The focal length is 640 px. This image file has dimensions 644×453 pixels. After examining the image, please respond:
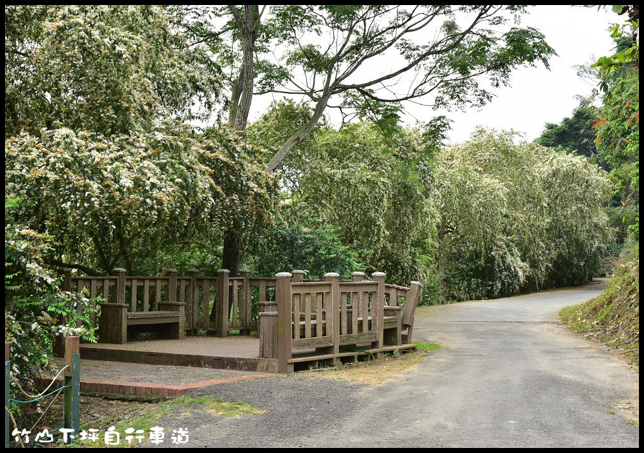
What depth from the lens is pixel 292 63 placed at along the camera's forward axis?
1571 centimetres

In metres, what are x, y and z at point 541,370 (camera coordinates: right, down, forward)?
(2.83, 1.86, 8.28)

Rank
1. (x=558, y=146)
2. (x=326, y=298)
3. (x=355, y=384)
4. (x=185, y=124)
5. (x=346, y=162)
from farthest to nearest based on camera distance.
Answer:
(x=558, y=146) > (x=346, y=162) > (x=185, y=124) > (x=326, y=298) > (x=355, y=384)

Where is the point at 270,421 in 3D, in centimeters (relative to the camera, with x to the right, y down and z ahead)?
(-44, 170, 557)

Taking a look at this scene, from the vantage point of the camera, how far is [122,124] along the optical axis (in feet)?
32.1

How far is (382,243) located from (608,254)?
19.2 meters

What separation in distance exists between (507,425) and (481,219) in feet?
59.4

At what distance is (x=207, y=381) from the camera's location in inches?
284

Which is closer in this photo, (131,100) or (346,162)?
(131,100)

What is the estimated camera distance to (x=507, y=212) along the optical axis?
957 inches

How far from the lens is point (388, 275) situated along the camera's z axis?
20.4 metres

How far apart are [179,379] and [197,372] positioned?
61cm

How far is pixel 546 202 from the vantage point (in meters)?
26.2

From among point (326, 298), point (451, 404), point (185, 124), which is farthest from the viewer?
point (185, 124)

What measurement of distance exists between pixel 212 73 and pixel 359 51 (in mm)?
3664

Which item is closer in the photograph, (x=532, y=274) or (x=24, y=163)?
(x=24, y=163)

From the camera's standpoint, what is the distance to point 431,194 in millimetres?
19297

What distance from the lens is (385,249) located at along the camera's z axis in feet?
64.1

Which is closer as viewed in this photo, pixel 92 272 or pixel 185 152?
pixel 185 152

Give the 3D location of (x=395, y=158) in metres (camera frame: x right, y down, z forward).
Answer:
(2.05, -1.91, 17.95)

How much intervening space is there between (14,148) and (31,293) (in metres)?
2.88

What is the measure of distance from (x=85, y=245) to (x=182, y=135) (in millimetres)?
3180

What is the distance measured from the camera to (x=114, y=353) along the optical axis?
934 centimetres
